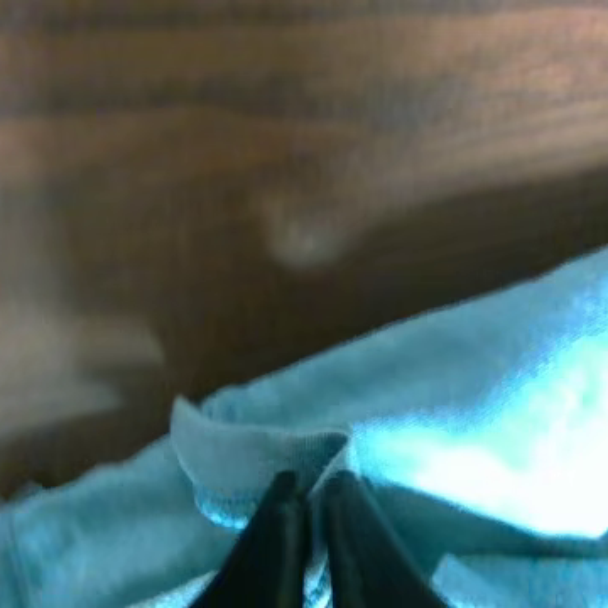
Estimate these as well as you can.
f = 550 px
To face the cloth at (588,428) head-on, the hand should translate 0.05 meters right and 0.01 meters up.
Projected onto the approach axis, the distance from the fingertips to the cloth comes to 0.01 meters.
